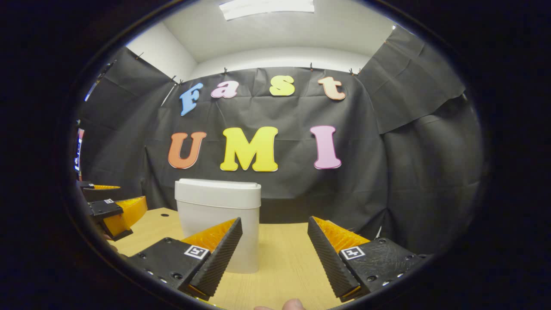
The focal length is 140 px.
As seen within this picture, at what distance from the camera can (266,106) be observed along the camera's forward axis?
88.6 cm

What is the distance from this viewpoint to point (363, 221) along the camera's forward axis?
67.8 cm

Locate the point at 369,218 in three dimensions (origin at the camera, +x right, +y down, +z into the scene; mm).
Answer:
(600, 433, 671)

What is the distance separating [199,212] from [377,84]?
1.150 m

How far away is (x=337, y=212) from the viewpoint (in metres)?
0.721

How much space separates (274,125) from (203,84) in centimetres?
89.2

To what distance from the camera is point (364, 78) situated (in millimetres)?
713

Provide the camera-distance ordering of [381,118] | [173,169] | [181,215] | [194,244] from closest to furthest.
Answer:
[194,244], [181,215], [381,118], [173,169]

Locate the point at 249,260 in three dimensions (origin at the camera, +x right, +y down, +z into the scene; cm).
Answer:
(-6.9, 27.4, 23.9)

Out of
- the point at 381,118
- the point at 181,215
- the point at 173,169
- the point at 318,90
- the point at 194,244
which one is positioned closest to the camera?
the point at 194,244

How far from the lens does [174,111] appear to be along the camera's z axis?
2.958ft

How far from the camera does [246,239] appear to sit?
0.246m

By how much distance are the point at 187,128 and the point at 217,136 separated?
0.299 m

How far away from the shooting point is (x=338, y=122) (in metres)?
0.785

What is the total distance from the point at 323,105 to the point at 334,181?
574 mm

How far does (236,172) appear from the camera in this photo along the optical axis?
0.793m

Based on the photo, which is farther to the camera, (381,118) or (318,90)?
(318,90)

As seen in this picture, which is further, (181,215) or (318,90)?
(318,90)

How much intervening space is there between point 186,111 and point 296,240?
1.281 meters

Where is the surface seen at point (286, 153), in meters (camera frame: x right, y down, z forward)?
(0.052, -0.042, 0.804)

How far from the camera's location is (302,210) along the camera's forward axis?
736 mm

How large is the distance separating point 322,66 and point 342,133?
795 millimetres

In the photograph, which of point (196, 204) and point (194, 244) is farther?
point (196, 204)
